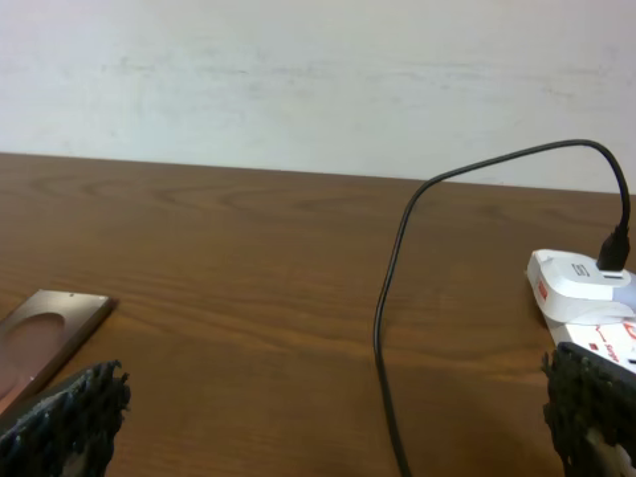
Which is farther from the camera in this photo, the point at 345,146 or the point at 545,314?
the point at 345,146

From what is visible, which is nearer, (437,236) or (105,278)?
(105,278)

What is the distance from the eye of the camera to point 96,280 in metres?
0.412

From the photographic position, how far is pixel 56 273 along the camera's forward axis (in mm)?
421

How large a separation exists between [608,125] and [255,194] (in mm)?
457

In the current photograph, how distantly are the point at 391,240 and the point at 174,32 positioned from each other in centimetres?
39.9

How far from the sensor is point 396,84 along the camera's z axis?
1.805ft

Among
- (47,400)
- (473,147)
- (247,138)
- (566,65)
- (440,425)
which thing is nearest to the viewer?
(47,400)

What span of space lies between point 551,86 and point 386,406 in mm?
449

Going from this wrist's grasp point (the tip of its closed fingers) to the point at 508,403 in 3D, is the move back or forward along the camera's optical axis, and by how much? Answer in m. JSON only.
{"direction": "forward", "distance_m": 0.193}

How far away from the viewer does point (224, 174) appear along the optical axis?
631 millimetres

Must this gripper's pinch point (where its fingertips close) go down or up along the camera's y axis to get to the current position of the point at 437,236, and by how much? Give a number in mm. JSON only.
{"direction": "up", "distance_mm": 37}

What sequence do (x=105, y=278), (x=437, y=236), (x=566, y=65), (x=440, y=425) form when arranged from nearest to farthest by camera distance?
(x=440, y=425) → (x=105, y=278) → (x=437, y=236) → (x=566, y=65)

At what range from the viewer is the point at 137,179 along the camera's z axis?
2.029 ft

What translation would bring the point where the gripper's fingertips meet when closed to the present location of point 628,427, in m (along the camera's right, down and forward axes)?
(0.049, -0.005, -0.028)

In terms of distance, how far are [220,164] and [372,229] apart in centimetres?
28.4

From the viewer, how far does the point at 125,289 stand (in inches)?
15.74

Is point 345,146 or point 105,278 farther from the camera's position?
point 345,146

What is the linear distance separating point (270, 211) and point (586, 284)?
343mm

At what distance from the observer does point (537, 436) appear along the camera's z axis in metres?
0.266

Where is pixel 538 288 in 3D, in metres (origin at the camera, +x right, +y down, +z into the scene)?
(0.175, 0.039, 0.338)

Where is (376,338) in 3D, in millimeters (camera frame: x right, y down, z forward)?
(46, 78, 338)

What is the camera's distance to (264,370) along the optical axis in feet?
1.035

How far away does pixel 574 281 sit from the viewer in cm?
30.9

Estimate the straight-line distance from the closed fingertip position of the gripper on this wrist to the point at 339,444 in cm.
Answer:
19.4

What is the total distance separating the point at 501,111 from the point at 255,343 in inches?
16.89

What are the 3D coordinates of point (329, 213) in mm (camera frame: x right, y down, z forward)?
(14, -30, 523)
